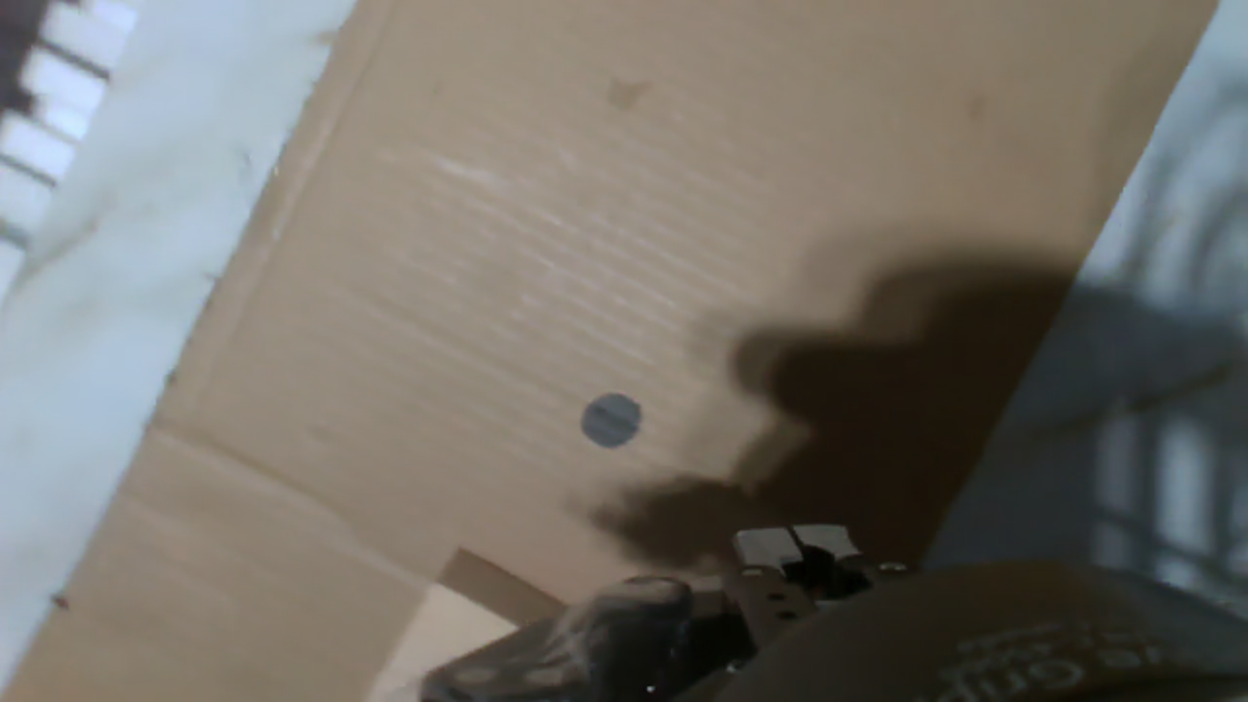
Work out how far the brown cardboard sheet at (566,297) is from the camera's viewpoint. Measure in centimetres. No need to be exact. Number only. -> 34
